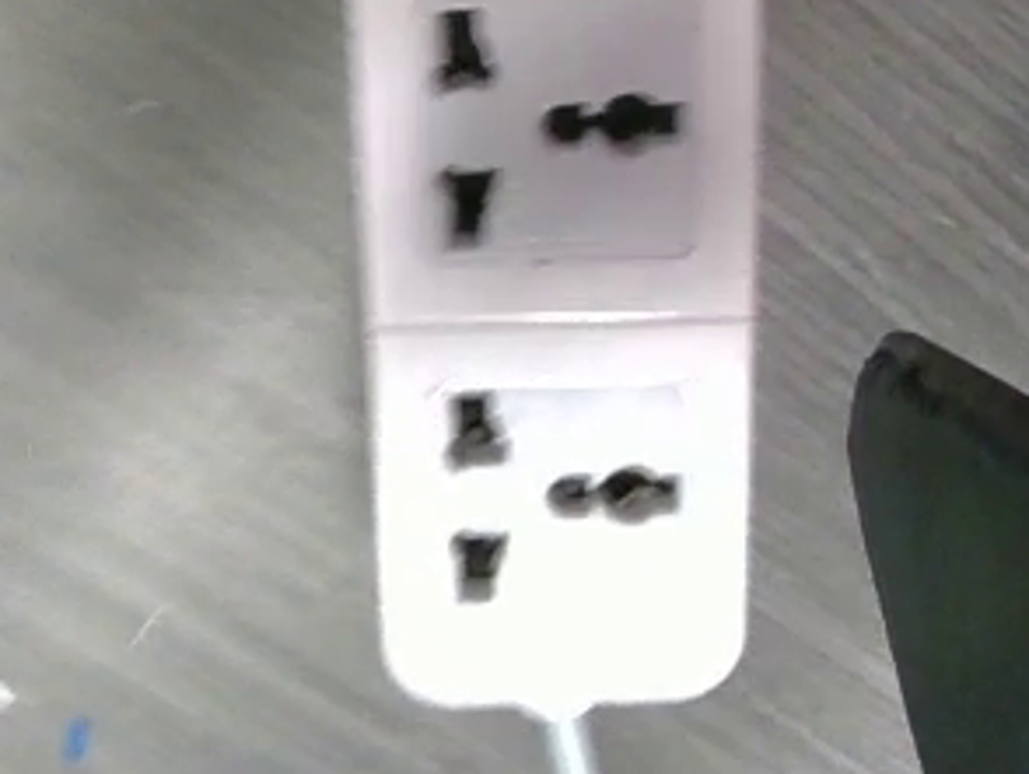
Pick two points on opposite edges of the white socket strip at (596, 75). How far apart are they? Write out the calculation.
Physical size ≈ 4.9 cm
Edge pixels: (351, 75), (757, 75)
Size in the image = 757 − 351 = 406 px
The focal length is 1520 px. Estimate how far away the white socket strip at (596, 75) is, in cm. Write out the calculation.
Depth = focal length × physical size ÷ size in the image = 1520 × 4.9 ÷ 406 = 18.3 cm
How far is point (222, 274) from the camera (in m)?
0.22
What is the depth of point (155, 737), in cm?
23.8
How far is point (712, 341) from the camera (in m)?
0.20
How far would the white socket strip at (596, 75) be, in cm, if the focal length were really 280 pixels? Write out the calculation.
Depth = focal length × physical size ÷ size in the image = 280 × 4.9 ÷ 406 = 3.4 cm
